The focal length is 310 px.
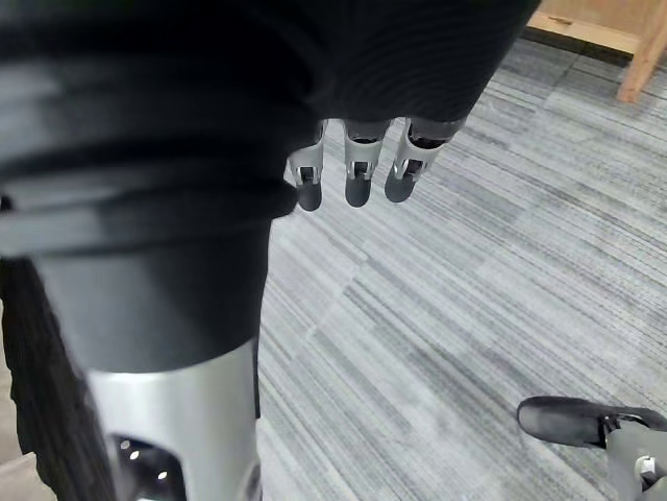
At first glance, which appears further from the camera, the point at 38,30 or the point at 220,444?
the point at 220,444

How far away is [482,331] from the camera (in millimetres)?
569

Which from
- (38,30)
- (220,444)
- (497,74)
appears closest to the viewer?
(38,30)

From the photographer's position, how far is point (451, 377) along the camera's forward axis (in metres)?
0.579

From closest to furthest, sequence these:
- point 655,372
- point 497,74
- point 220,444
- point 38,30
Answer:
point 38,30
point 220,444
point 655,372
point 497,74

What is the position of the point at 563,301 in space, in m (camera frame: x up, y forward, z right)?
(-0.064, 0.525, 0.397)

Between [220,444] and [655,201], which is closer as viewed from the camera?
[220,444]

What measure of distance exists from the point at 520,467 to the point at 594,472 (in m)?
0.100

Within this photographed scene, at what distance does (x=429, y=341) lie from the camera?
0.610 m

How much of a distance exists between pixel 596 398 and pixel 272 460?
0.643 m

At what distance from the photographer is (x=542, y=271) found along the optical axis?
547 mm

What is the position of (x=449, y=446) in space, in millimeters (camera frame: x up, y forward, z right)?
(-324, 557, 221)

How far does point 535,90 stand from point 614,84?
0.406 feet

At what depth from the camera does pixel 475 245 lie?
0.602 m

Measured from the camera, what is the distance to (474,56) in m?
0.068

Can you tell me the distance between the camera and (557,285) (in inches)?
20.98

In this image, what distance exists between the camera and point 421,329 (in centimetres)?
62.2

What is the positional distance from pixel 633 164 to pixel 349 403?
66.7 cm

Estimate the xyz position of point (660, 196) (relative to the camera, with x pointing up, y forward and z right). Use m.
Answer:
(0.105, 0.494, 0.536)

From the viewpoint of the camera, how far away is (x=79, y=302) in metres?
0.049

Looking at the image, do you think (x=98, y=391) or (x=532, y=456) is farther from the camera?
(x=532, y=456)

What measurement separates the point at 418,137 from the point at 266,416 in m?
0.789

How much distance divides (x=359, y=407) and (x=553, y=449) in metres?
0.331
